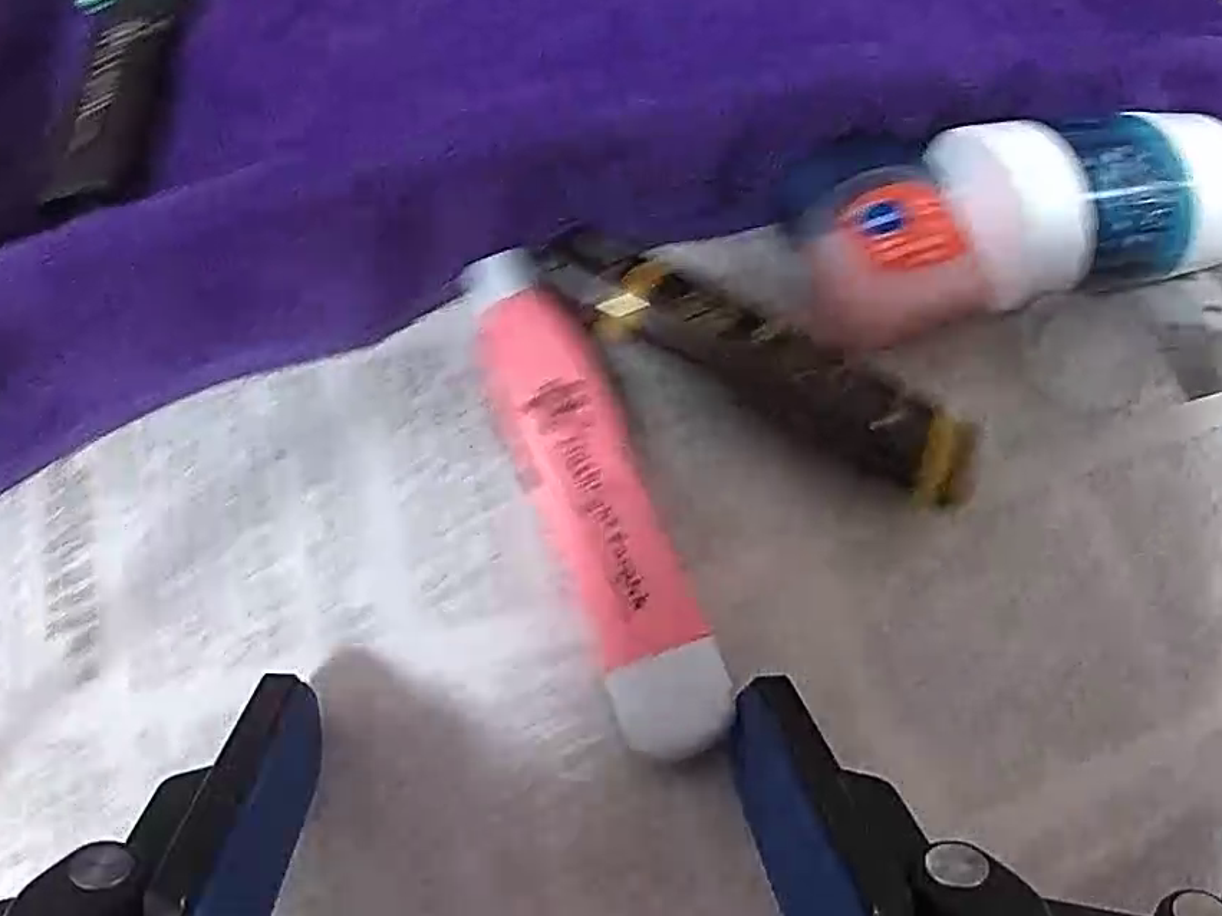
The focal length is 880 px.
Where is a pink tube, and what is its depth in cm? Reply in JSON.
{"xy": [547, 395], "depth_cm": 13.5}
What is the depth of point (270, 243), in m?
0.129
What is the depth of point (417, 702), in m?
0.126
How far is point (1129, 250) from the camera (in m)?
0.133
